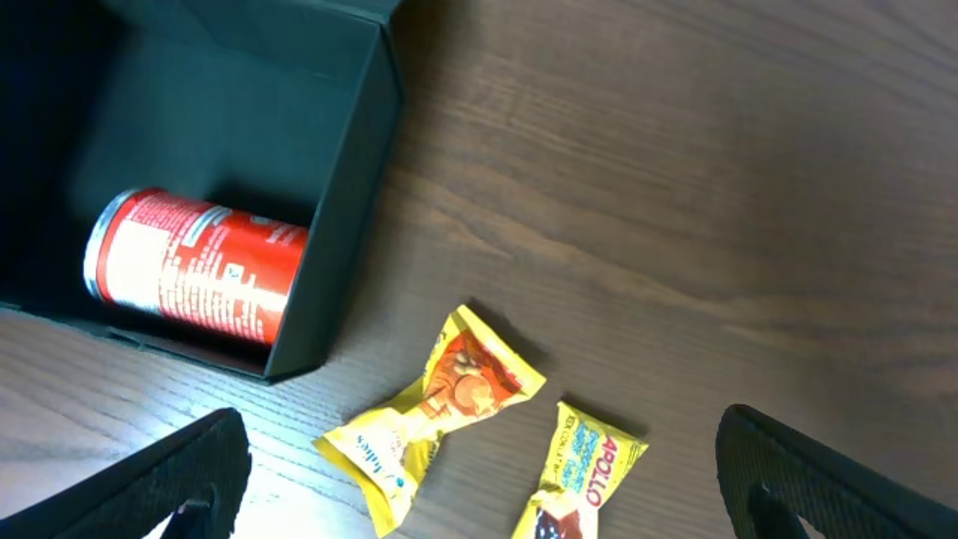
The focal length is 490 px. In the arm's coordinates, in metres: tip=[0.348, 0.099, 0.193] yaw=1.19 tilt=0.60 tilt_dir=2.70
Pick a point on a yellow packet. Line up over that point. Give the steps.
Yellow packet: at (476, 379)
Spot straight below the gripper: (463, 385)
Gap right in the picture ≈ 0.007 m
Gap up in the picture ≈ 0.003 m
Picture right, in the arm's axes = (cos(yaw), sin(yaw)) = (cos(1.19), sin(1.19)) = (0.372, 0.928)
Picture up, in the arm's axes = (-sin(yaw), cos(yaw)) = (-0.928, 0.372)
Move = gap right · picture right + gap up · picture up = 0.007 · (0.372, 0.928) + 0.003 · (-0.928, 0.372) = (0.000, 0.008) m
New position = tip + move = (0.348, 0.099) + (0.000, 0.008) = (0.348, 0.107) m
Length of the move = √(0.000² + 0.008²) = 0.008 m
Lined up before the move (within 0.02 m)? 0.008 < 0.02, so yes
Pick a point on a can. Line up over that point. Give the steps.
Can: at (190, 261)
Spot straight below the gripper: (463, 385)
Gap right in the picture ≈ -0.131 m
Gap up in the picture ≈ 0.060 m
Picture right, in the arm's axes = (cos(yaw), sin(yaw)) = (cos(1.19), sin(1.19)) = (0.372, 0.928)
Picture up, in the arm's axes = (-sin(yaw), cos(yaw)) = (-0.928, 0.372)
Move = gap right · picture right + gap up · picture up = -0.131 · (0.372, 0.928) + 0.060 · (-0.928, 0.372) = (-0.104, -0.099) m
New position = tip + move = (0.348, 0.099) + (-0.104, -0.099) = (0.244, 0.000) m
Length of the move = √((-0.104)² + (-0.099)²) = 0.144 m
Lined up before the move (within 0.02 m)? 0.144 ≥ 0.02, so no
